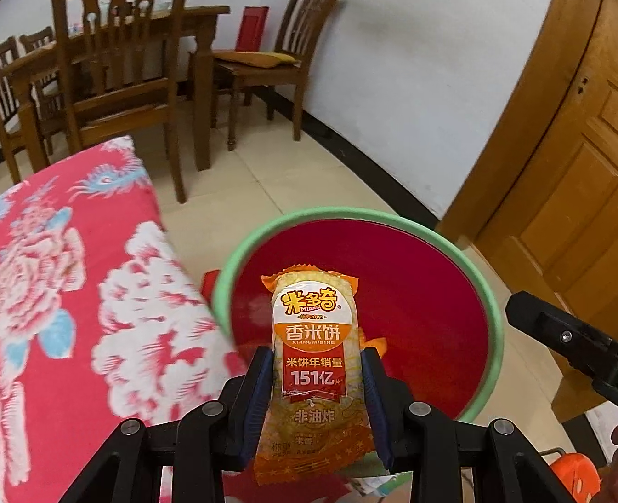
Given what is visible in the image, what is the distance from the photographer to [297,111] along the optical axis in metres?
1.40

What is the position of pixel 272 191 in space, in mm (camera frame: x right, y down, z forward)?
(-154, -254, 1180)

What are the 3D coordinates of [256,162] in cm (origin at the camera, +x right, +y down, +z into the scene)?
(-25.4, -43.6, 131.8)

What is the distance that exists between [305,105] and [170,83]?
1026 millimetres

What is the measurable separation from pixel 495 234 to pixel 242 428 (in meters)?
1.32

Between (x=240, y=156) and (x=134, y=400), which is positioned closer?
(x=134, y=400)

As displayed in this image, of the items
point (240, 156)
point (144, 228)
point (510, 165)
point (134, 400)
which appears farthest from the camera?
point (240, 156)

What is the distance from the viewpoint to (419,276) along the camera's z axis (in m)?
0.31

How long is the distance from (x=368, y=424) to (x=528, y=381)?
1075mm

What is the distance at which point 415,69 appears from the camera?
35.30 inches

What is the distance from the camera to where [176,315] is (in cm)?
15.4

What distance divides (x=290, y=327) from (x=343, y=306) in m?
0.03

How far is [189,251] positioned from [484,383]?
2.976 ft

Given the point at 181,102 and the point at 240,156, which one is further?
the point at 181,102

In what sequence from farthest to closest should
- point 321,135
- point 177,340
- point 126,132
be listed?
point 321,135 > point 126,132 > point 177,340

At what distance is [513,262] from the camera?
3.319ft

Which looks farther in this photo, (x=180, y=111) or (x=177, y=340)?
(x=180, y=111)

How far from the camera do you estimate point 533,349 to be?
830 mm

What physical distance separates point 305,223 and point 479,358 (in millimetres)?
211

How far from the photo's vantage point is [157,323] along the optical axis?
0.15 meters

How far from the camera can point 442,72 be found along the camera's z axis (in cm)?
80.8

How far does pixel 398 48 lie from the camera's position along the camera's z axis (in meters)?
0.91

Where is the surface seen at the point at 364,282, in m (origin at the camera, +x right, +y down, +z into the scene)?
(0.071, 0.039, 0.358)
